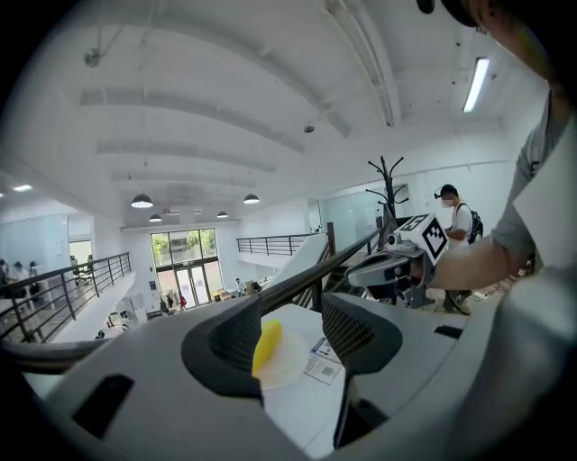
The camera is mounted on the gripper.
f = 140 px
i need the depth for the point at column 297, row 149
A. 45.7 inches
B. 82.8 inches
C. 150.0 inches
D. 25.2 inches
C
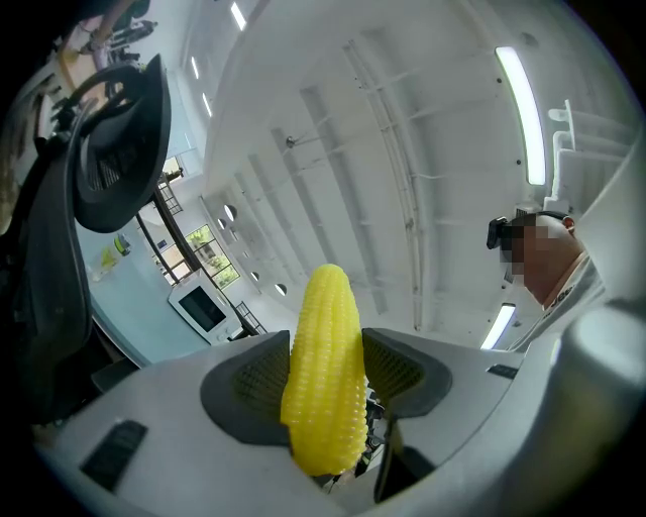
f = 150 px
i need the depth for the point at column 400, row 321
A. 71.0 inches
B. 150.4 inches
B
